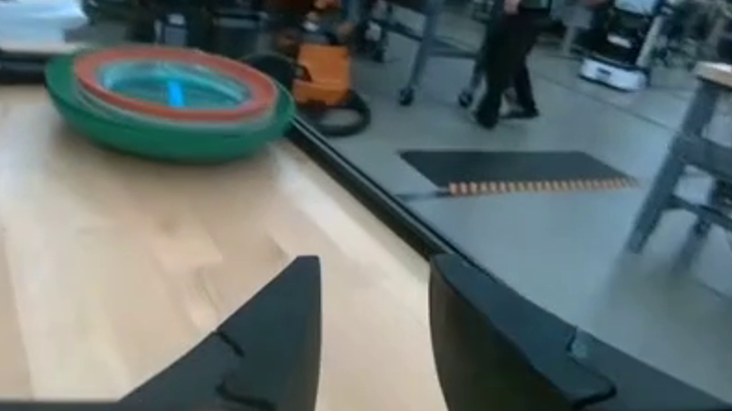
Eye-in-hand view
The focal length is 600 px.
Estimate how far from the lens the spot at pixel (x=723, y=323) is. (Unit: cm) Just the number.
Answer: 230
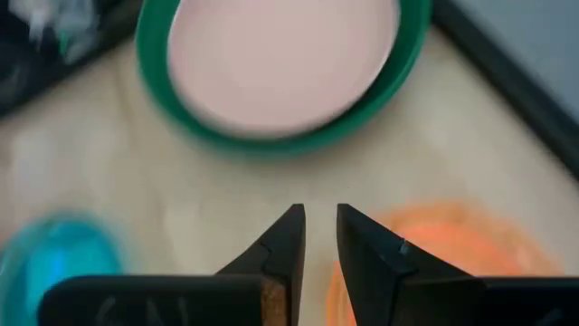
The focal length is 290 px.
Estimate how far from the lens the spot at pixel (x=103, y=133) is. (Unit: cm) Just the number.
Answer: 30
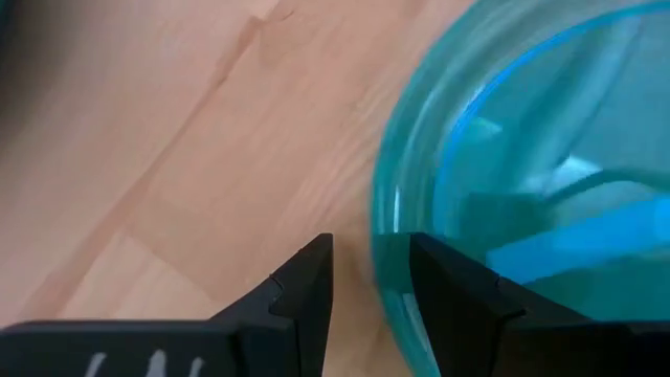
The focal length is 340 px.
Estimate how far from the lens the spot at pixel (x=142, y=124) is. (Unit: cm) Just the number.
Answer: 12
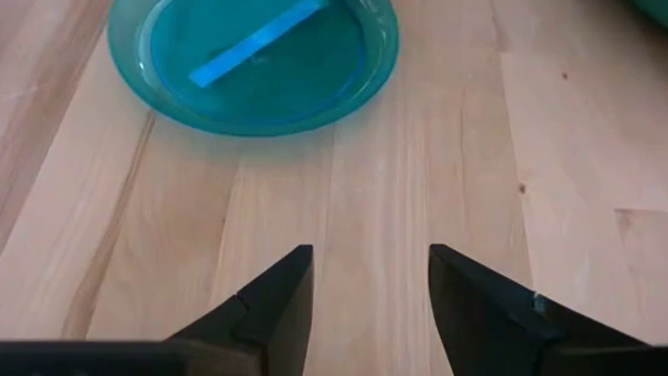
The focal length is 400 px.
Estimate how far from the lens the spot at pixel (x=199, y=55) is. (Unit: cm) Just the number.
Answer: 22
